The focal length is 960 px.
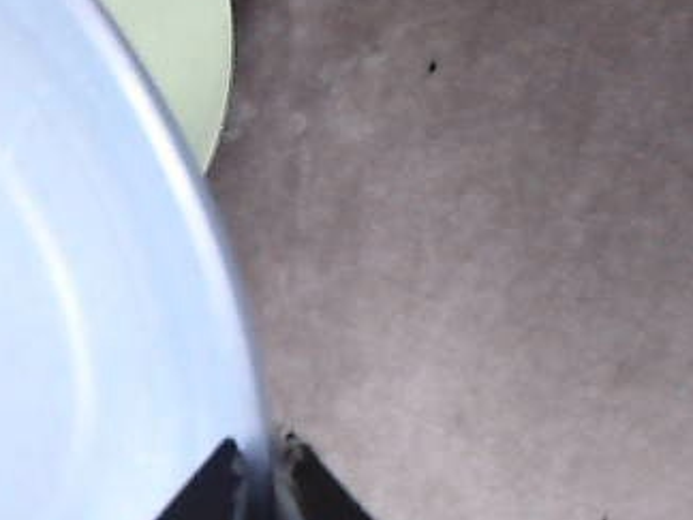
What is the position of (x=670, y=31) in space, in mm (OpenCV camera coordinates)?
(103, -73, 320)

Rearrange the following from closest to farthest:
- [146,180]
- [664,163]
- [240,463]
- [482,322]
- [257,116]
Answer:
1. [240,463]
2. [146,180]
3. [664,163]
4. [482,322]
5. [257,116]

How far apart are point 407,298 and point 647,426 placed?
91 mm

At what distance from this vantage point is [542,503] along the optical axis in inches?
13.12

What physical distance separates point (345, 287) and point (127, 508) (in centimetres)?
21.1

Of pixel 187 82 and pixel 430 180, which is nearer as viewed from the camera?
pixel 430 180

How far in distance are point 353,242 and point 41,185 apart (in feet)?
0.71

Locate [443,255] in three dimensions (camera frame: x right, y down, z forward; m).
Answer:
(0.035, -0.001, 0.348)

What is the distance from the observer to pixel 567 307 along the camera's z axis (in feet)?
1.09

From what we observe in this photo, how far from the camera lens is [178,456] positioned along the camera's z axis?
150mm

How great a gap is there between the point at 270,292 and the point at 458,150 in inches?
3.57

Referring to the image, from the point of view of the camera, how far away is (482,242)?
1.123 feet

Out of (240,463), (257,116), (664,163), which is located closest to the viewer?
(240,463)

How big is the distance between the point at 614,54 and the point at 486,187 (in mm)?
59

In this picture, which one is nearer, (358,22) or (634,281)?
(634,281)

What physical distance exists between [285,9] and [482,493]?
0.20m

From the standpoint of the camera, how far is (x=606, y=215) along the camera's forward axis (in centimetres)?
32.7

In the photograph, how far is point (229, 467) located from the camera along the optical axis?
0.12 m

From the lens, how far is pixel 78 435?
160 millimetres

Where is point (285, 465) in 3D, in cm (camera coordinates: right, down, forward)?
(-0.8, 2.6, 11.9)

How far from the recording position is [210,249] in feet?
0.44

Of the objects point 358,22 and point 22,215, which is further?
point 358,22

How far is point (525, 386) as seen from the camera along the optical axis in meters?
0.34
